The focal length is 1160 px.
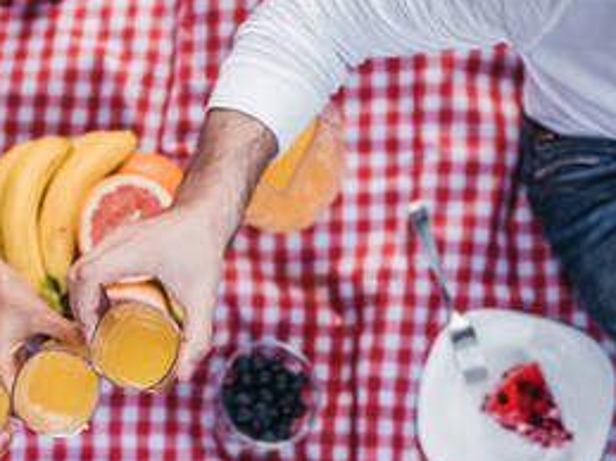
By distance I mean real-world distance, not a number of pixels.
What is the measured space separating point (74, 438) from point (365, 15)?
0.99 metres

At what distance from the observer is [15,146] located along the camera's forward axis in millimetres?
2289

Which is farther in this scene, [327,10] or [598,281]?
[598,281]

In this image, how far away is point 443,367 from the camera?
222 cm

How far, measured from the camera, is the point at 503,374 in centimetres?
223

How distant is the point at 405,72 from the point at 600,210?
0.50 meters

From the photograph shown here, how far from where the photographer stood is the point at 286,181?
2141 mm

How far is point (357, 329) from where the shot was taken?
7.53 ft

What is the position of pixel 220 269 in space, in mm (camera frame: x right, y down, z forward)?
(-129, 57, 1693)

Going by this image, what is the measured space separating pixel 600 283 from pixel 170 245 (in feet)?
2.80

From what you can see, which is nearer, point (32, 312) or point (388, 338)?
point (32, 312)

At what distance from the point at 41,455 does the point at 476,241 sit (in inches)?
37.1

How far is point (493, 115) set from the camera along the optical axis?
2.36 meters

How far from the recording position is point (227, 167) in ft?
5.64

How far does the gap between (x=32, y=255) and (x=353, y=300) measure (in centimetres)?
67

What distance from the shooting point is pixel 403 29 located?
5.84 feet

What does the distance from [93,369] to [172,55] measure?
910 millimetres

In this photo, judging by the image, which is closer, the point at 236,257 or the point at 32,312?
the point at 32,312

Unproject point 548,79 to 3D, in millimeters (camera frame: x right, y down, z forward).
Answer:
(385, -245, 1982)

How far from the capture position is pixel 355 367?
2280 mm

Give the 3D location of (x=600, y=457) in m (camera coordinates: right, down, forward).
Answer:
(0.53, 0.42, 2.22)
